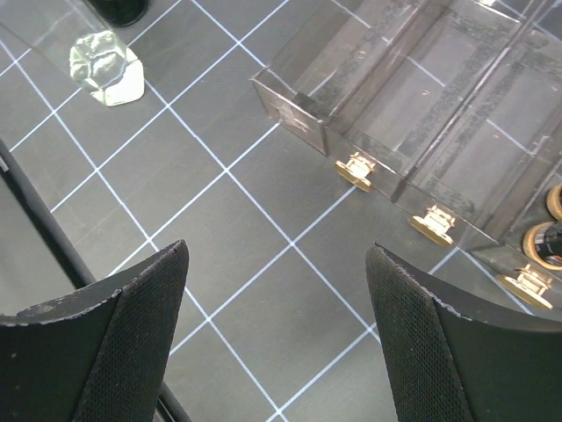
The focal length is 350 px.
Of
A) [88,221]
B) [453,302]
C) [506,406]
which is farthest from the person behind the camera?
[88,221]

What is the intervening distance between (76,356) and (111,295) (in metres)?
0.020

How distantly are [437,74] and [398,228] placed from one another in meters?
0.163

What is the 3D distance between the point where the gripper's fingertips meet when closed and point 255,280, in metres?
0.189

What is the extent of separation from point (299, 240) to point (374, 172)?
95mm

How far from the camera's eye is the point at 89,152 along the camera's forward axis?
1.292 feet

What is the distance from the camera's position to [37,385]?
6.0 cm

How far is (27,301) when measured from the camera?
1.191 feet

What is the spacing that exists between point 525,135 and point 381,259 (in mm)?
281

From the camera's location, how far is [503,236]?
24.8cm

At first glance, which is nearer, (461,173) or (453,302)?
(453,302)

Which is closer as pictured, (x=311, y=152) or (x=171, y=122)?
(x=311, y=152)

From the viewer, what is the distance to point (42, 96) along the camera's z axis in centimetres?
42.3

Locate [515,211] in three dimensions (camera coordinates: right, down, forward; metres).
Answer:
(0.199, 0.001, 0.292)

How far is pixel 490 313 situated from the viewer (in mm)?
77

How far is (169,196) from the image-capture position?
365 millimetres

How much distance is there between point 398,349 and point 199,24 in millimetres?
421

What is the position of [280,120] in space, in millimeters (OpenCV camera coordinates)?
(-2, -91, 348)

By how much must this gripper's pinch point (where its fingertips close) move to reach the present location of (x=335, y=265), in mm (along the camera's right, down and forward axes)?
(53, 33, 172)

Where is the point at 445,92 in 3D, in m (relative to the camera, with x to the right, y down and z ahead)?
(0.162, -0.117, 0.338)

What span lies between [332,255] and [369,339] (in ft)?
0.265

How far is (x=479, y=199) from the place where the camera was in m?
0.312

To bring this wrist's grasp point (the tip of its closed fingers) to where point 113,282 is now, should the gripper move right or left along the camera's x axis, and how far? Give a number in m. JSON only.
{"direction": "left", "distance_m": 0.046}

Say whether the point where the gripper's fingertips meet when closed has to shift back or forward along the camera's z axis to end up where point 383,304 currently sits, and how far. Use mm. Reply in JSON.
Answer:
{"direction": "back", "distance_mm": 24}

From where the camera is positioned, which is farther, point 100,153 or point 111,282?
point 100,153

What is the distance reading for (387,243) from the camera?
1.042 ft

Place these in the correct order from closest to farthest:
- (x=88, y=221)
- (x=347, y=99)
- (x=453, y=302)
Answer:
(x=453, y=302), (x=347, y=99), (x=88, y=221)
